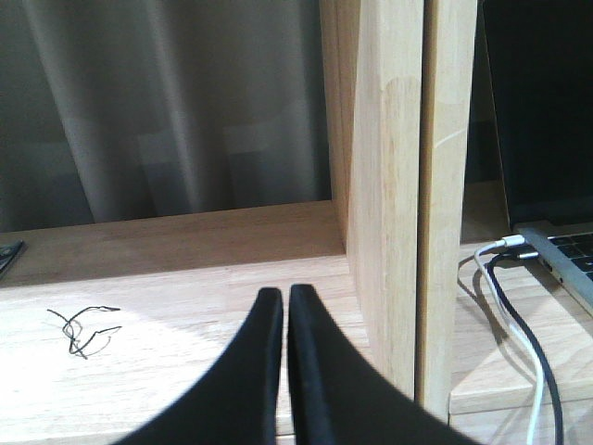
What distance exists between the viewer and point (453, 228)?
0.24 meters

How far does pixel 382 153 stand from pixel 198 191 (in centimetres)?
44.6

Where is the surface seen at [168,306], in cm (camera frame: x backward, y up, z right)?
(-39.8, -8.9, -10.2)

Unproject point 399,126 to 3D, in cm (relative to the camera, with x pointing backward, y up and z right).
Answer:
(-21.4, 3.6, 5.3)

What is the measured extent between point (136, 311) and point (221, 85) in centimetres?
31.2

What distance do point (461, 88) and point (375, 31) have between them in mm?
47

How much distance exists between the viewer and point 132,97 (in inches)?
22.98

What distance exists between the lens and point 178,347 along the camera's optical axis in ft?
1.15

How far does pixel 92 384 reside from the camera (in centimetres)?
32.5

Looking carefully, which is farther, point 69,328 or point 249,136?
point 249,136

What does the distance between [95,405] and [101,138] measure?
1.270 feet

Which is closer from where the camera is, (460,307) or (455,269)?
(455,269)

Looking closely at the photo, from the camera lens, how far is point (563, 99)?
43.8 cm

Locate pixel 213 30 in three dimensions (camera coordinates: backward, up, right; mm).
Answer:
(-558, 209, -87)

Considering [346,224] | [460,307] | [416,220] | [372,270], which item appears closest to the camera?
[416,220]

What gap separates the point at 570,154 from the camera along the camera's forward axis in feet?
1.45

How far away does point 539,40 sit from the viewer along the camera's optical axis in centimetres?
43.4

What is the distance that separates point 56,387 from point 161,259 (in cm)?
16.8

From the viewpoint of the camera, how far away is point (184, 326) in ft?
1.22

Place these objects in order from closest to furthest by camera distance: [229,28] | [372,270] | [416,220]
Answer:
[416,220] → [372,270] → [229,28]

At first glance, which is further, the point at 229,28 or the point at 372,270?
the point at 229,28

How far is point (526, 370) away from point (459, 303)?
7.6 centimetres

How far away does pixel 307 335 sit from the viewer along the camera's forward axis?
9.0 centimetres
